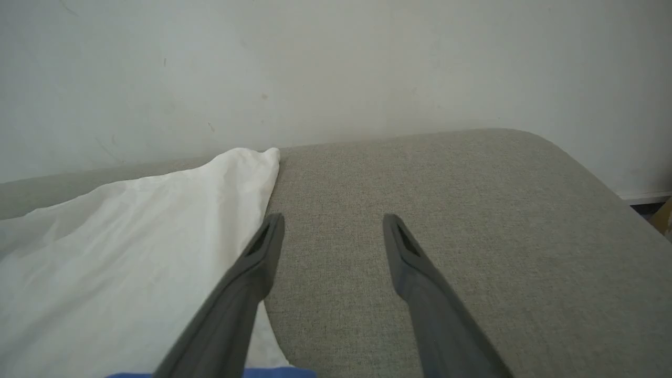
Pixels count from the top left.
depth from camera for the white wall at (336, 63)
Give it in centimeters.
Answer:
Roughly 43.1 centimeters
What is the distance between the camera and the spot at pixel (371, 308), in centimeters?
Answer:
Roughly 18.5 centimeters
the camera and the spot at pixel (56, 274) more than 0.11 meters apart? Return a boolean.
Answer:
True
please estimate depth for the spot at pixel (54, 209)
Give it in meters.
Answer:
Roughly 0.295 meters
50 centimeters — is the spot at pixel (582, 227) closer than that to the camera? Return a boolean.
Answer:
True
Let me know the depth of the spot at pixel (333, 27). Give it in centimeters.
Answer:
Roughly 39.4 centimeters
